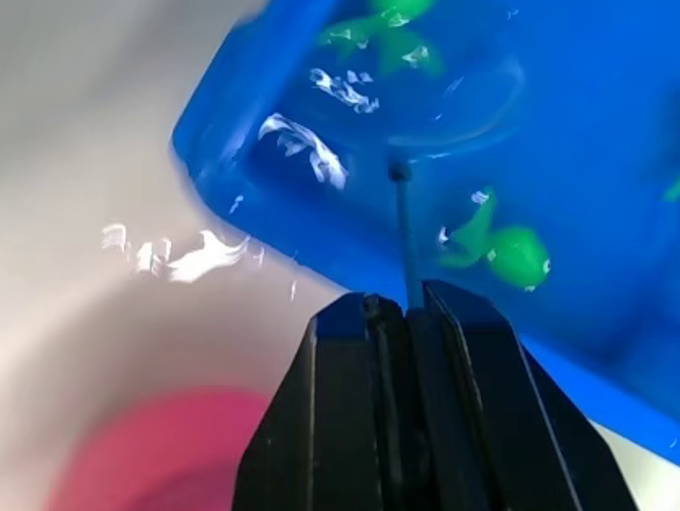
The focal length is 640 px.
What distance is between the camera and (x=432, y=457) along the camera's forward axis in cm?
6.1

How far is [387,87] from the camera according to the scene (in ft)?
0.595

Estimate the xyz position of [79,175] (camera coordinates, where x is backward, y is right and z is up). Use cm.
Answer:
(-18.1, -7.3, 2.2)

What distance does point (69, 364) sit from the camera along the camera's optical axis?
0.615ft

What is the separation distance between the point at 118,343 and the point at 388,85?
0.357 ft

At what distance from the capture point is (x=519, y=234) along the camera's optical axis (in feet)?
0.641

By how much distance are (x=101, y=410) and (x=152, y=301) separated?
36mm

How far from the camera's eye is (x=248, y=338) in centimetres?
19.8

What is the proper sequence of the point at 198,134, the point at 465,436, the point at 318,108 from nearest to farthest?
1. the point at 465,436
2. the point at 198,134
3. the point at 318,108

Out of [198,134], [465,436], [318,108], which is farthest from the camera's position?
[318,108]

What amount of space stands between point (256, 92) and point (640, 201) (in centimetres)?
14.6

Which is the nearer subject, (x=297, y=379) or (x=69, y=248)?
(x=297, y=379)

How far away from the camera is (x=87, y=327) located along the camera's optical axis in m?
0.187

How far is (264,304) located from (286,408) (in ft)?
0.434

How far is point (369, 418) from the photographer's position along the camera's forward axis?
6.3cm

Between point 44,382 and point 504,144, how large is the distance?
0.153m

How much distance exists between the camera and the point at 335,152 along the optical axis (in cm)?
18.2

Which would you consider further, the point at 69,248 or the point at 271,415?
the point at 69,248

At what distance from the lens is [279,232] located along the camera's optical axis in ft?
0.421

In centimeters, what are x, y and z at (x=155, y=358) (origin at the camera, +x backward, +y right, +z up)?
(-19.3, -5.5, -3.1)

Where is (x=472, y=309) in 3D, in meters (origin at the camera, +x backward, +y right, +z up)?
(-0.078, 0.016, -0.007)
